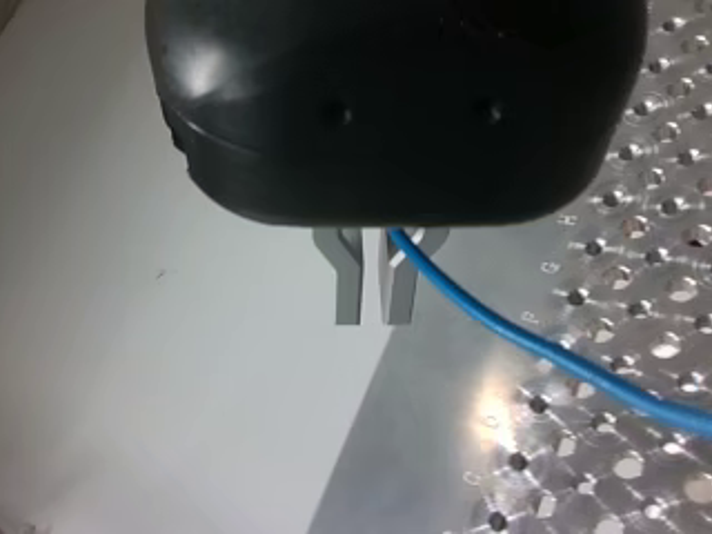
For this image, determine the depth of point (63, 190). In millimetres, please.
1603

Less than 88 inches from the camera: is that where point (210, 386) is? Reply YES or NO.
YES

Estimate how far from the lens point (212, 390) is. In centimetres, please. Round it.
115

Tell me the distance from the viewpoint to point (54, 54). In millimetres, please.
1915

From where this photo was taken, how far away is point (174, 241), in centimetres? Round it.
136

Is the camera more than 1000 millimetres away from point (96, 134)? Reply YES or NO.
YES

